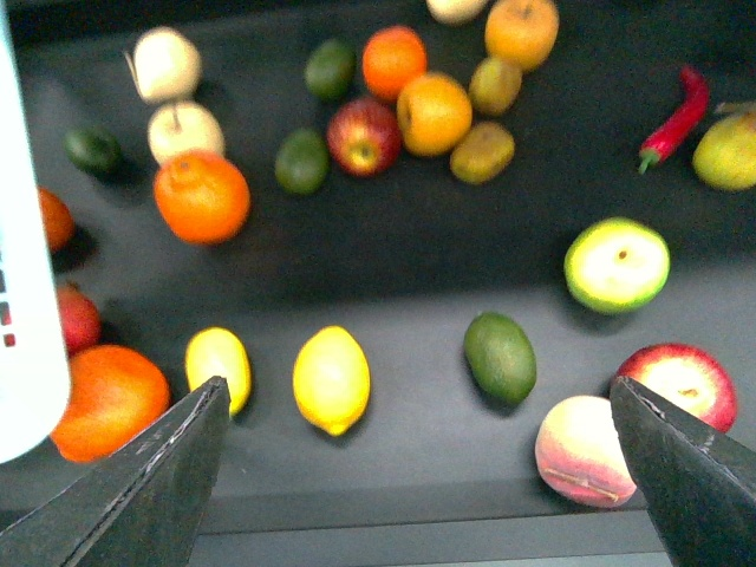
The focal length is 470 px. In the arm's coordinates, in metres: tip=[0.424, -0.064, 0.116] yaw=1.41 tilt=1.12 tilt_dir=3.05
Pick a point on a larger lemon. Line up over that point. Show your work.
Larger lemon: at (331, 378)
Going straight down, the gripper lands at: (433, 548)
Error right in the picture ~ -0.077 m
Error up in the picture ~ 0.118 m
Picture right, in the arm's axes = (cos(yaw), sin(yaw)) = (cos(1.41), sin(1.41)) = (0.160, 0.987)
Picture up, in the arm's axes = (-sin(yaw), cos(yaw)) = (-0.987, 0.160)
Move = error right * picture right + error up * picture up = -0.077 * (0.160, 0.987) + 0.118 * (-0.987, 0.160) = (-0.129, -0.057) m
Goal = tip + move = (0.424, -0.064) + (-0.129, -0.057) = (0.295, -0.121) m
Length of the move = sqrt((-0.129)**2 + (-0.057)**2) = 0.141 m
Lined up before the move (within 0.02 m)? 0.141 >= 0.02, so no
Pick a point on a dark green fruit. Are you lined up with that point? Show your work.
Dark green fruit: at (500, 353)
Going straight down, the gripper lands at: (433, 548)
Error right in the picture ~ 0.063 m
Error up in the picture ~ 0.141 m
Picture right, in the arm's axes = (cos(yaw), sin(yaw)) = (cos(1.41), sin(1.41)) = (0.160, 0.987)
Picture up, in the arm's axes = (-sin(yaw), cos(yaw)) = (-0.987, 0.160)
Move = error right * picture right + error up * picture up = 0.063 * (0.160, 0.987) + 0.141 * (-0.987, 0.160) = (-0.129, 0.085) m
Goal = tip + move = (0.424, -0.064) + (-0.129, 0.085) = (0.295, 0.021) m
Length of the move = sqrt((-0.129)**2 + 0.085**2) = 0.154 m
Lined up (within 0.02 m)? 0.154 >= 0.02, so no
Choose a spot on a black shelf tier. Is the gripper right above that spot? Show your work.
Black shelf tier: at (415, 273)
Going straight down, the gripper lands at: (433, 548)
Error right in the picture ~ -0.006 m
Error up in the picture ~ 0.250 m
Picture right, in the arm's axes = (cos(yaw), sin(yaw)) = (cos(1.41), sin(1.41)) = (0.160, 0.987)
Picture up, in the arm's axes = (-sin(yaw), cos(yaw)) = (-0.987, 0.160)
Move = error right * picture right + error up * picture up = -0.006 * (0.160, 0.987) + 0.250 * (-0.987, 0.160) = (-0.248, 0.034) m
Goal = tip + move = (0.424, -0.064) + (-0.248, 0.034) = (0.176, -0.030) m
Length of the move = sqrt((-0.248)**2 + 0.034**2) = 0.250 m
Lined up (within 0.02 m)? 0.250 >= 0.02, so no
